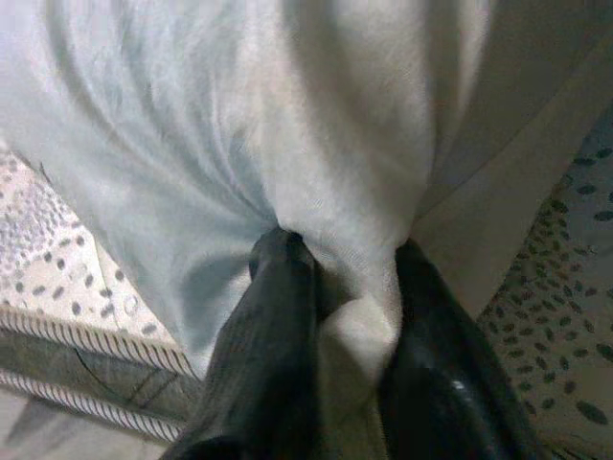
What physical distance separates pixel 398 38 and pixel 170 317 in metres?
0.095

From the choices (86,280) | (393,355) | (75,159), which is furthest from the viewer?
(86,280)

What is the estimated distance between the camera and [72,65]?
9.9 cm

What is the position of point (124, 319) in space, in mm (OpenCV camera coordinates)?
(-101, 52, 216)

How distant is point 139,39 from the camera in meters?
0.080

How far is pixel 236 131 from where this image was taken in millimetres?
73

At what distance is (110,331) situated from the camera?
214 millimetres

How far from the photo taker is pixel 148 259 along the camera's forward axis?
0.112 metres

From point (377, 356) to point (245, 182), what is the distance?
42 millimetres

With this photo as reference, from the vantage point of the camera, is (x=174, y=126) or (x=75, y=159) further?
(x=75, y=159)

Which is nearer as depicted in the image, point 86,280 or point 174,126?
point 174,126

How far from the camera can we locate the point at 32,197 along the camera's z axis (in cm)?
29.5

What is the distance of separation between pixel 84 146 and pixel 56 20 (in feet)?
0.106

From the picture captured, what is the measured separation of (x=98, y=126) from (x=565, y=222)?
19.1cm

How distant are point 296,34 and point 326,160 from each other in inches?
0.81

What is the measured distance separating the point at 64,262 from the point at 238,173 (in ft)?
0.737

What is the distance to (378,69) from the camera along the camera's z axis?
6.5 centimetres

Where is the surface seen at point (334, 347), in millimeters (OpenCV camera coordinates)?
(5, 20, 63)

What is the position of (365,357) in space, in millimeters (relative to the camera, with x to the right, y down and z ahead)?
(9, 21, 62)

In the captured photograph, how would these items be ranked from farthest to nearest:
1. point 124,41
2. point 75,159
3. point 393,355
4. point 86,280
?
point 86,280 → point 75,159 → point 124,41 → point 393,355

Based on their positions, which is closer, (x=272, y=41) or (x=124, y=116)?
(x=272, y=41)

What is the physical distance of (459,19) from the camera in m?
0.067

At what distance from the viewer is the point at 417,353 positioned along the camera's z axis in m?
0.058
